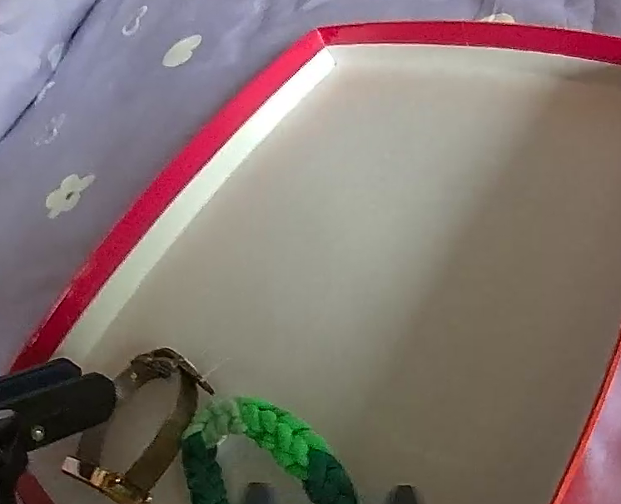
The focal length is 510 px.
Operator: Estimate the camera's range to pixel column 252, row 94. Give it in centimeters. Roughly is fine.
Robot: Close to 27 centimeters.
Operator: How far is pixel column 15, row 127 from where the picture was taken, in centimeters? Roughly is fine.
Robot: The camera is 51 centimeters from pixel column 15, row 127.
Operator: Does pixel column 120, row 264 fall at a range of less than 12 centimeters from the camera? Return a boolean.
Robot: False
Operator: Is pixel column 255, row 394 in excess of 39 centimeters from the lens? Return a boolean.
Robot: False
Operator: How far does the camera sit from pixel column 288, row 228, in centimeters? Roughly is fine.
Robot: Estimated at 22 centimeters.
